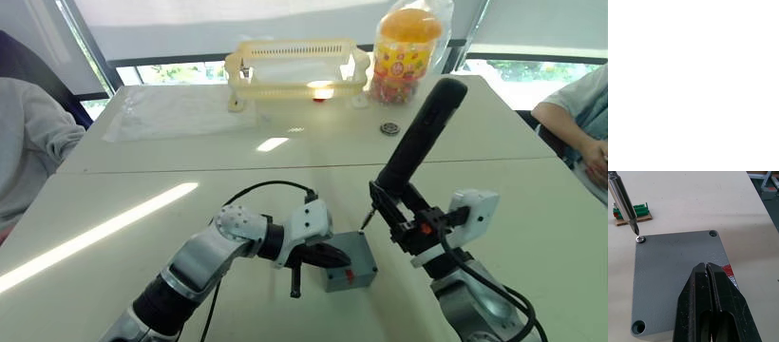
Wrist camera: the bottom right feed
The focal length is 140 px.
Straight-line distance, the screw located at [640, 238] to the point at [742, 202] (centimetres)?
20.5
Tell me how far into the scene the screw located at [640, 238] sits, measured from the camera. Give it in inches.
4.6
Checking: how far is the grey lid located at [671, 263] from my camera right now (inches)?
4.3
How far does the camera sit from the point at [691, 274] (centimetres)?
8.3
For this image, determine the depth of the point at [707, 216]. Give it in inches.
8.8
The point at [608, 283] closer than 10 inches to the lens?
yes
